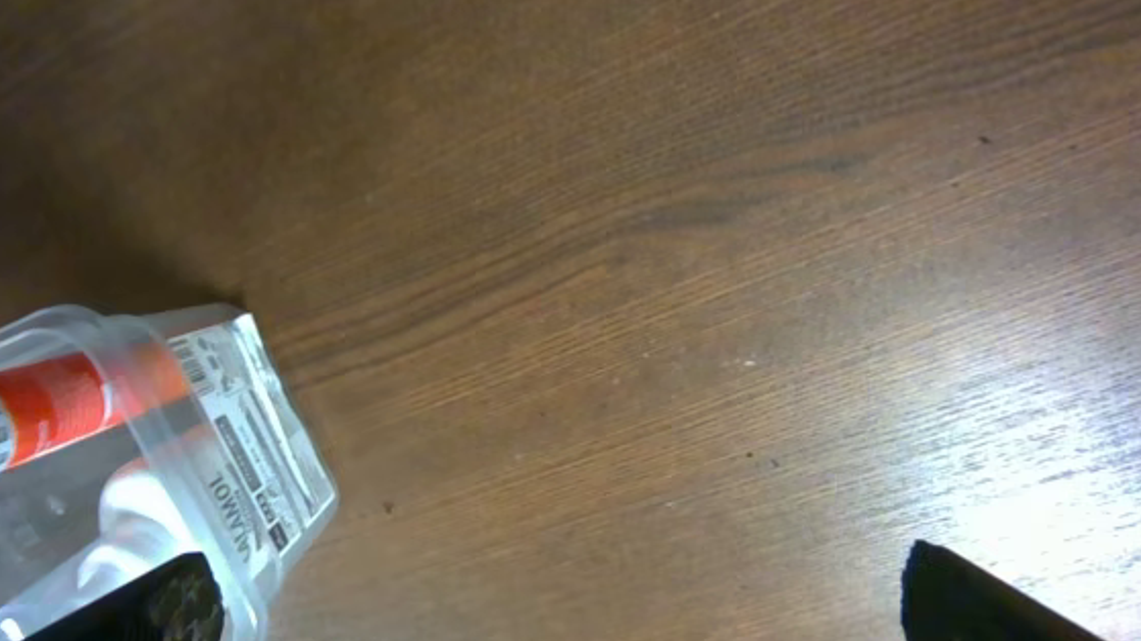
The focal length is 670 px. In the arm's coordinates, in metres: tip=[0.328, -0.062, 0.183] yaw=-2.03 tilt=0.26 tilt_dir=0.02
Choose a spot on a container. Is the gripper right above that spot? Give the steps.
Container: at (194, 474)
Going straight down, the gripper lands at: (592, 342)
Error right in the image: about -0.129 m
Error up in the image: about -0.033 m
Image right, in the arm's axes = (cos(yaw), sin(yaw)) = (cos(-2.03), sin(-2.03)) = (-0.443, -0.896)
Image up, in the arm's axes = (-sin(yaw), cos(yaw)) = (0.896, -0.443)
Move = error right * image right + error up * image up = -0.129 * (-0.443, -0.896) + (-0.033) * (0.896, -0.443) = (0.028, 0.130) m
Goal = tip + move = (0.328, -0.062) + (0.028, 0.130) = (0.356, 0.068) m
Distance to move = sqrt(0.028^2 + 0.130^2) = 0.133 m
Lined up (within 0.02 m)? 0.133 >= 0.02, so no
